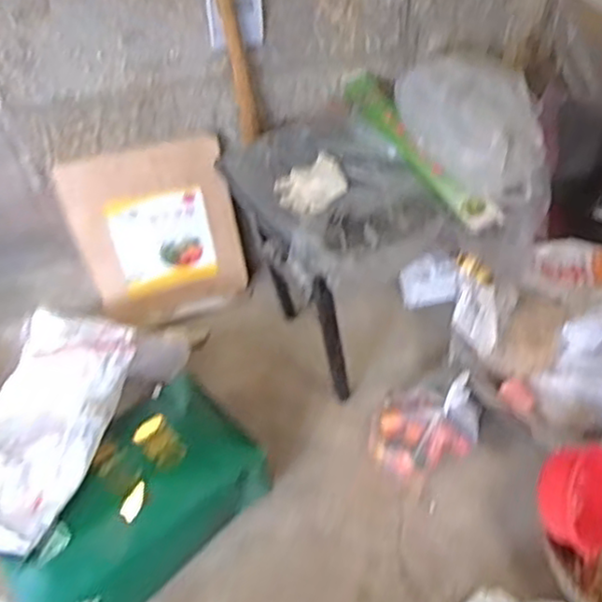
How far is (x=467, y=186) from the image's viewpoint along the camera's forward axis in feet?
3.973

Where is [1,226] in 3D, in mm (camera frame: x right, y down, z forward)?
(-733, -218, 1839)

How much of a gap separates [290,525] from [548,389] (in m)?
0.584

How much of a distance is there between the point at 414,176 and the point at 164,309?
775 mm

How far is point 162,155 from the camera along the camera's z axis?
1489mm

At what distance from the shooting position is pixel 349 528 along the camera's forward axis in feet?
4.728

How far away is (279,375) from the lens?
170.2 cm

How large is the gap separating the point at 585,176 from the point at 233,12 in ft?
4.123

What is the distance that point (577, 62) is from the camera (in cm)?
138.4

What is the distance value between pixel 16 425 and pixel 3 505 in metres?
0.247

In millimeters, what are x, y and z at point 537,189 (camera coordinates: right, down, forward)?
(486, -229, 1281)

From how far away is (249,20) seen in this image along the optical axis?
1267mm

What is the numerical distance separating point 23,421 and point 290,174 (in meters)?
0.706

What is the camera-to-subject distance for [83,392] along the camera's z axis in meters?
1.424

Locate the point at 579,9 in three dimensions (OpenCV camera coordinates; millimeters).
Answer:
(627, -657, 1323)

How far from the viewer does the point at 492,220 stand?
119.1 cm

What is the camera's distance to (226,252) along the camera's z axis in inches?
65.93
